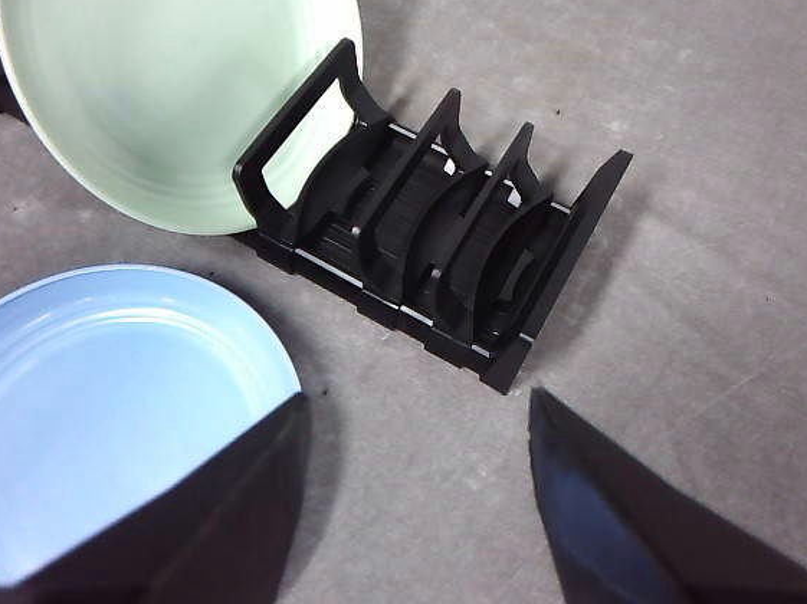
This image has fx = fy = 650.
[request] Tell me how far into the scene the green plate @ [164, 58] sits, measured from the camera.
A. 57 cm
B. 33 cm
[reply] B.
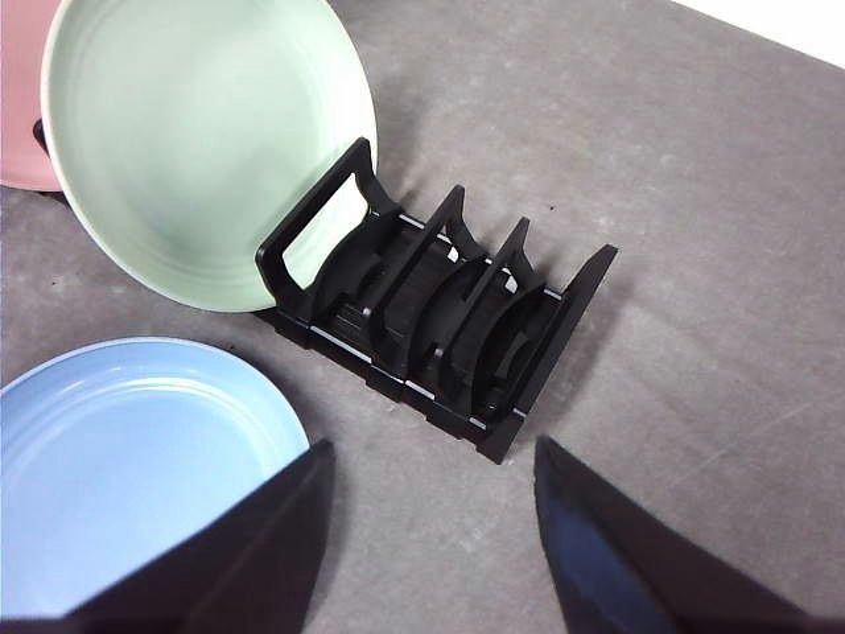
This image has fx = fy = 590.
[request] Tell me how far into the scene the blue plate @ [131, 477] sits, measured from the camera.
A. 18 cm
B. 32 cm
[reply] B.
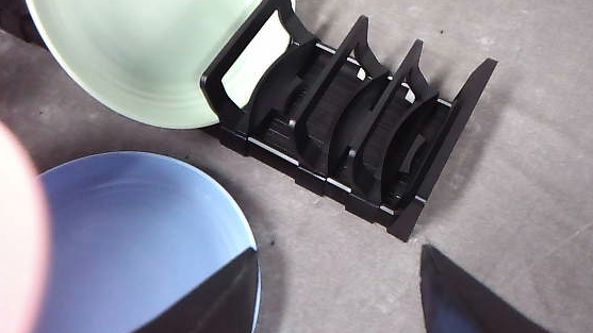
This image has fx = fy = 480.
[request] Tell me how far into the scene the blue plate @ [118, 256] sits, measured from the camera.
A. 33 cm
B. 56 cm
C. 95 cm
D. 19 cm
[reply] A.
